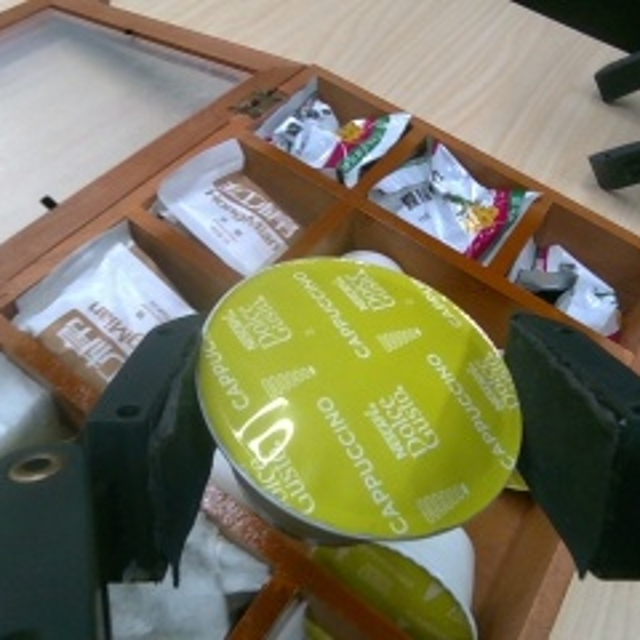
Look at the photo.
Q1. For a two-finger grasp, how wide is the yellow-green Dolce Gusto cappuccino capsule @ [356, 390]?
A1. ~0.050 meters

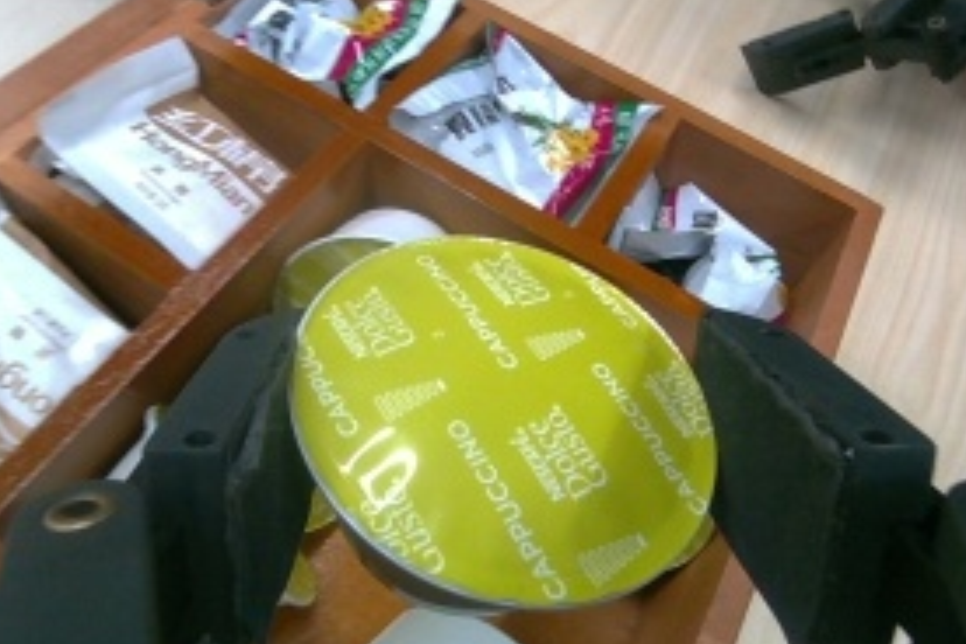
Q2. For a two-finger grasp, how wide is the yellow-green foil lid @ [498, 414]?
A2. ~0.050 meters

